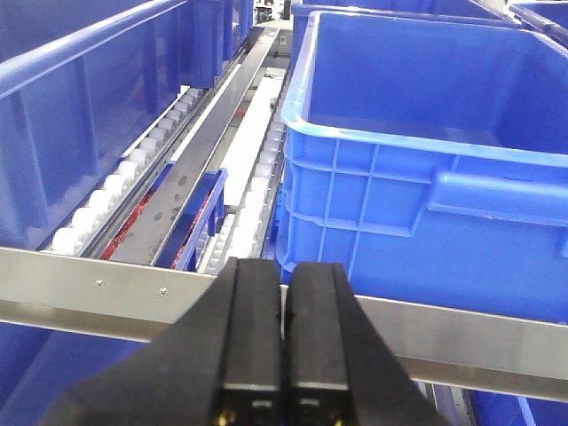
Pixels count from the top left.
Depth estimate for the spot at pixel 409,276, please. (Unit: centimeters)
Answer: Somewhere near 36.6 cm.
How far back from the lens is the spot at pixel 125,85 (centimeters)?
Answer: I'd say 54.3 cm.
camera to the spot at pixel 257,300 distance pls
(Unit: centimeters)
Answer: I'd say 10.0 cm.
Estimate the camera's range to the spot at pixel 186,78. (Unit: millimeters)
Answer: Maybe 779 mm.
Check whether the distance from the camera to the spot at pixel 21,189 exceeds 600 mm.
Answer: no
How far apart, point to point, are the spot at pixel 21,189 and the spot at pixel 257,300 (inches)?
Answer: Somewhere around 14.1 in.
